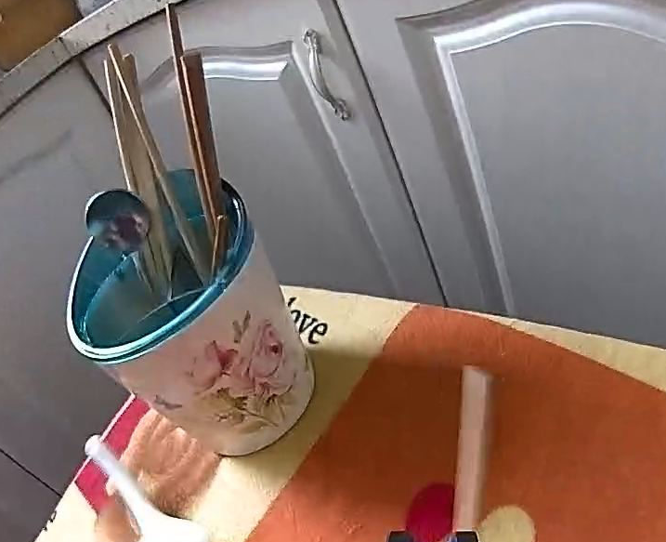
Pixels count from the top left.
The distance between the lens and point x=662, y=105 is 41.0 centimeters.
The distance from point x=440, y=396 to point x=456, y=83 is 32.5 centimeters.
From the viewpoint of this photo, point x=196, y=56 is 28.8 centimeters away.
